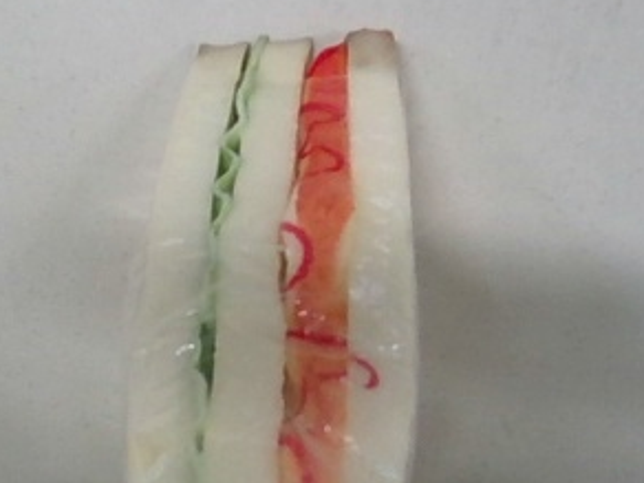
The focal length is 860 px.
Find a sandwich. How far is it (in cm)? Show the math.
Location: (270, 400)
Edge pixels: (126, 424), (415, 424)
Span in the image = 415 - 126 = 289 px
Real span ≈ 5.1 cm
Distance from the camera = focal length × real span / span in the image = 860 × 5.1 / 289 = 15.2 cm
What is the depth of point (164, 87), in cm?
20.5
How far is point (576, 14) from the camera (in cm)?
19.6
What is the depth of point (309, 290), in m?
0.160
